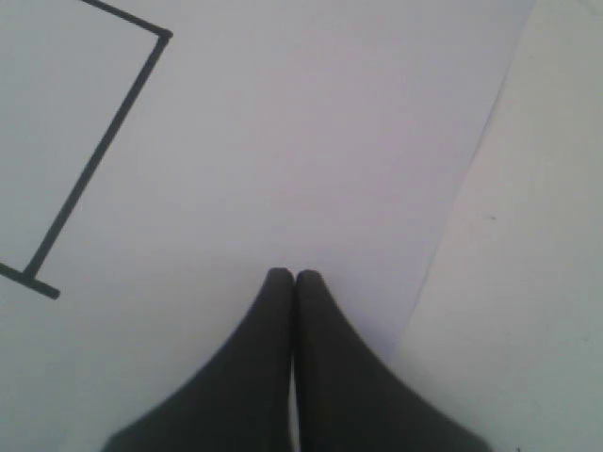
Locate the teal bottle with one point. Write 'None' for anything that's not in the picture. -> None
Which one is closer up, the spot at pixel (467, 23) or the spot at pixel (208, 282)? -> The spot at pixel (208, 282).
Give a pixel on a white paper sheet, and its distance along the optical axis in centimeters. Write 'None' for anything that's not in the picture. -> (311, 141), 14.2 cm
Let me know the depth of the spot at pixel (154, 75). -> 14.6 cm.
